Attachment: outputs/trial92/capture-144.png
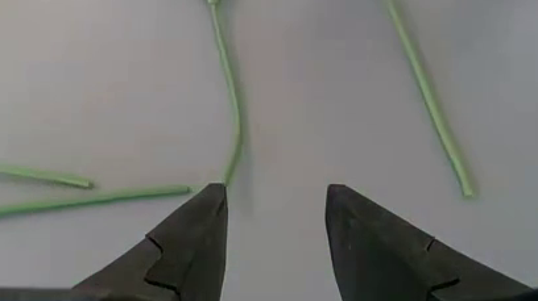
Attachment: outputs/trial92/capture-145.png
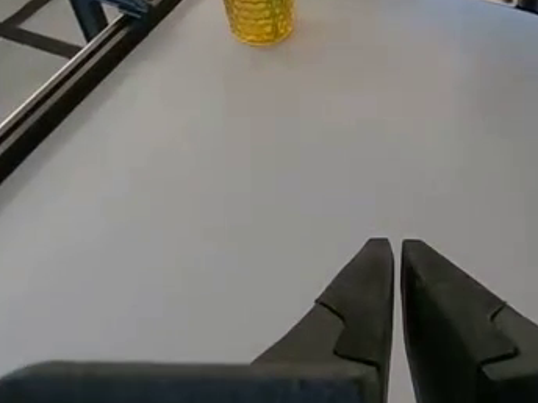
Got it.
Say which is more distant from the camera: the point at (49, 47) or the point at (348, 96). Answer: the point at (49, 47)
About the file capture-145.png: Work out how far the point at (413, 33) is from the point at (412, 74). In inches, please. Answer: 2.3 in
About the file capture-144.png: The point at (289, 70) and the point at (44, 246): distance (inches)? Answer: 7.1 in
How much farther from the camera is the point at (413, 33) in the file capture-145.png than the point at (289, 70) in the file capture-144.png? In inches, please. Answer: 7.2 in
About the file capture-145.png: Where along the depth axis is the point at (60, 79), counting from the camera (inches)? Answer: 17.9 in
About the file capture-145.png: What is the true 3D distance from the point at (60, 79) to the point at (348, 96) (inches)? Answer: 9.6 in
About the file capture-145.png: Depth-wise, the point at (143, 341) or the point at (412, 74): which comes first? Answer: the point at (143, 341)
